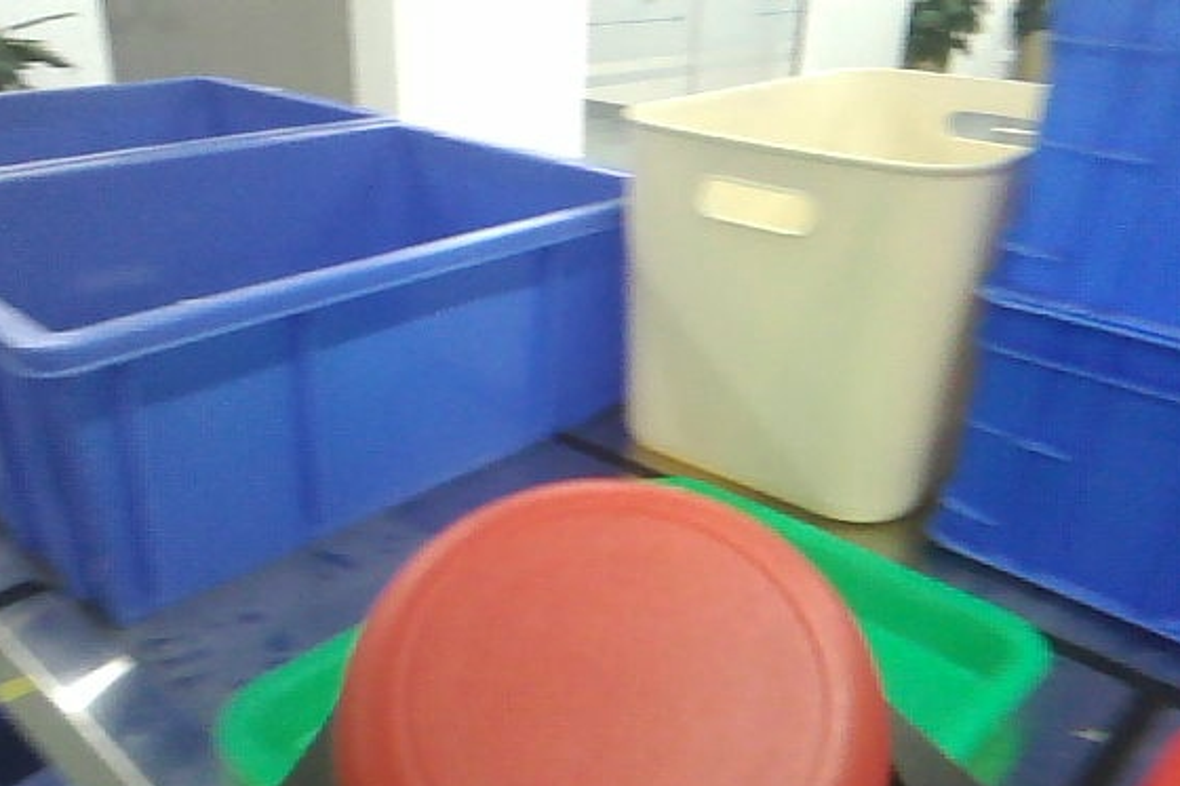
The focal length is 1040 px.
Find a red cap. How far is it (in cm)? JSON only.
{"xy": [614, 738], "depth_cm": 7.2}
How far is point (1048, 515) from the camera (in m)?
0.59
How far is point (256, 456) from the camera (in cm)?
57.2
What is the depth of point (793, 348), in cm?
63.0
